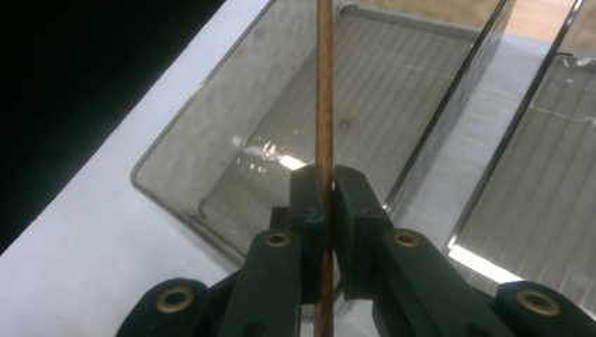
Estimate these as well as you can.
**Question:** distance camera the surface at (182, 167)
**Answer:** The distance between the lens and the surface at (182, 167) is 23.3 cm.

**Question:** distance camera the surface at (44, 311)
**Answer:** The distance between the lens and the surface at (44, 311) is 26.6 cm.

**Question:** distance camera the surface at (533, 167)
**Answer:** The distance between the lens and the surface at (533, 167) is 20.1 cm.

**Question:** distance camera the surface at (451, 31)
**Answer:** The distance between the lens and the surface at (451, 31) is 26.7 cm.

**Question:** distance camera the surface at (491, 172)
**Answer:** The distance between the lens and the surface at (491, 172) is 20.7 cm.

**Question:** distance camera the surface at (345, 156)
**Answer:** The distance between the lens and the surface at (345, 156) is 24.5 cm.

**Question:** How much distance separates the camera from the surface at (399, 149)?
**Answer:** From the lens, the surface at (399, 149) is about 23.4 cm away.

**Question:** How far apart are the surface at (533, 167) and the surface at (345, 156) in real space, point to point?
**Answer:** The distance from the surface at (533, 167) to the surface at (345, 156) is 12.7 cm.

